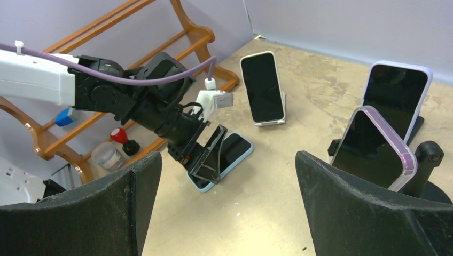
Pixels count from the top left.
Along the line the hand is pointing, how far ahead of the fingertips does the white phone stand seen at (271, 123) lie?
[a] 1197 millimeters [b] 557 millimeters [c] 259 millimeters [d] 2572 millimeters
Answer:
c
Is the white-cased phone seen at (262, 88) still farther away than 500 millimeters along the line the tool tip is pointing?
[a] Yes [b] No
Answer:
b
My fingers vs the white phone stand seen at (271, 123): how far apart, left to right?
[a] left: 93 millimeters [b] right: 93 millimeters
Answer:
b
Please report the distance between the fingertips and the black stand seen at (430, 154).
[a] 986 millimeters [b] 222 millimeters [c] 105 millimeters [d] 468 millimeters
Answer:
b
distance left right from fingers to the white-cased phone seen at (262, 88)?
[a] left: 68 millimeters [b] right: 68 millimeters
Answer:
b
How should I move, left or right, to get my gripper in line with the purple-cased phone seen at (374, 146)?
[a] right [b] left
Answer:
a
